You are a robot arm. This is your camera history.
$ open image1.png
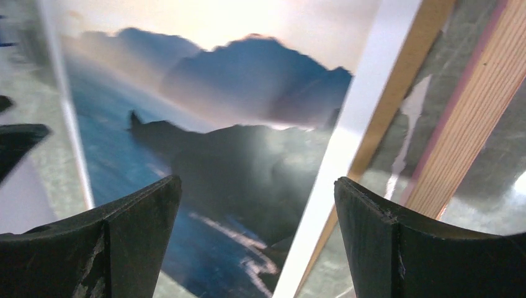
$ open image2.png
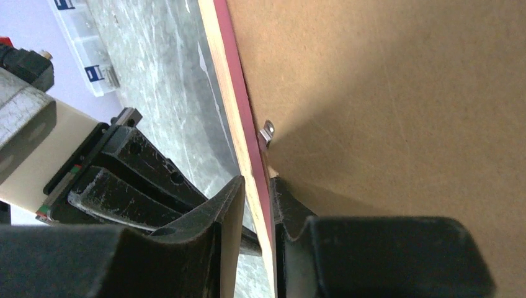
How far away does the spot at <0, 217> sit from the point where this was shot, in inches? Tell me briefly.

I'd say 7.6 inches.

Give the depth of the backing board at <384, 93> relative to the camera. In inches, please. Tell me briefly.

Somewhere near 3.1 inches.

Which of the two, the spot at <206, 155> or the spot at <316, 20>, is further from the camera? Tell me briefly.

It's the spot at <206, 155>.

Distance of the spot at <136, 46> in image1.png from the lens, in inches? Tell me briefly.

Close to 8.1 inches.

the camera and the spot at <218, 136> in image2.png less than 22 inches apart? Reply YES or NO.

YES.

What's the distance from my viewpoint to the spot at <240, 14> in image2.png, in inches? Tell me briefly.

It's about 4.8 inches away.

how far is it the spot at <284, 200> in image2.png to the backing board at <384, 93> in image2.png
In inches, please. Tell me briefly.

About 2.0 inches, straight-line.

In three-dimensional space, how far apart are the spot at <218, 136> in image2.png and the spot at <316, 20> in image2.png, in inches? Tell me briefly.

They're about 6.0 inches apart.

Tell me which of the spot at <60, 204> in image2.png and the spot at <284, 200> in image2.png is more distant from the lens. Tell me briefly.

That's the spot at <60, 204> in image2.png.

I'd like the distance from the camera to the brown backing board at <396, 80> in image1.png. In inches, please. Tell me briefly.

Depth: 5.2 inches.

